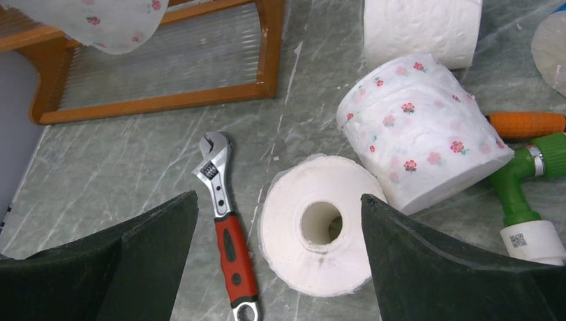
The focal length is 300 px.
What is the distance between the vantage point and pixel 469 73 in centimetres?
33.6

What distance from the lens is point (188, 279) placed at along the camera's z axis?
0.39m

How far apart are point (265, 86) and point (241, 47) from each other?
0.12 m

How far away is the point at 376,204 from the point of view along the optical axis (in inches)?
4.90

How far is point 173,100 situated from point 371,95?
0.32m

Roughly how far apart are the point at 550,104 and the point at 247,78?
0.36 meters

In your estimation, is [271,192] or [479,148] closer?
[479,148]

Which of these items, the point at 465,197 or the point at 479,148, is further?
the point at 465,197

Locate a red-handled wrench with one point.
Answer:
(227, 233)

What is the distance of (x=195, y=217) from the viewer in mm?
152

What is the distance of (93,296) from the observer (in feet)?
0.24

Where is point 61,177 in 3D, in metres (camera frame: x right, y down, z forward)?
(-0.399, 0.032, 0.546)

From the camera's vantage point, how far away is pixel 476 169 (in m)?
0.22

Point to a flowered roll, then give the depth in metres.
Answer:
[419,129], 0.237 metres

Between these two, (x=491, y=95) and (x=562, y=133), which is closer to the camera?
(x=562, y=133)

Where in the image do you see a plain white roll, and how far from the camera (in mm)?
[315,233], 261 mm

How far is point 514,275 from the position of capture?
46mm

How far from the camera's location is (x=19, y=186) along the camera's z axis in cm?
59.4

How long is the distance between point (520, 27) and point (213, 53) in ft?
1.35

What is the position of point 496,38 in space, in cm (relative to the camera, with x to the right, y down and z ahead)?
(24.1, -13.7, 33.5)
